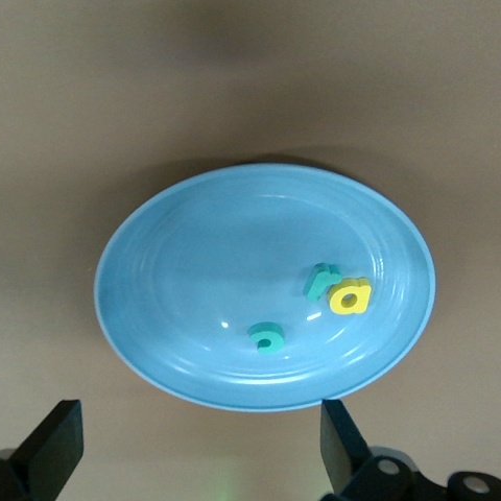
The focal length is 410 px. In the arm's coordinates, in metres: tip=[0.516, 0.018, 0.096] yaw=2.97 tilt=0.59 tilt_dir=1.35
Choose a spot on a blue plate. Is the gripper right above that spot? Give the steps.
Blue plate: at (212, 261)
Going straight down, the gripper lands at: (214, 257)
Gap right in the picture: about -0.001 m
Gap up in the picture: about -0.003 m
Picture right, in the arm's axes = (cos(yaw), sin(yaw)) = (cos(2.97), sin(2.97)) = (-0.985, 0.171)
Picture up, in the arm's axes = (-sin(yaw), cos(yaw)) = (-0.171, -0.985)
Move = gap right * picture right + gap up * picture up = -0.001 * (-0.985, 0.171) + (-0.003) * (-0.171, -0.985) = (0.001, 0.003) m
Goal = tip + move = (0.516, 0.018) + (0.001, 0.003) = (0.517, 0.021) m
Length of the move = sqrt(0.001^2 + 0.003^2) = 0.003 m
Lined up (within 0.02 m)? 0.003 < 0.02, so yes
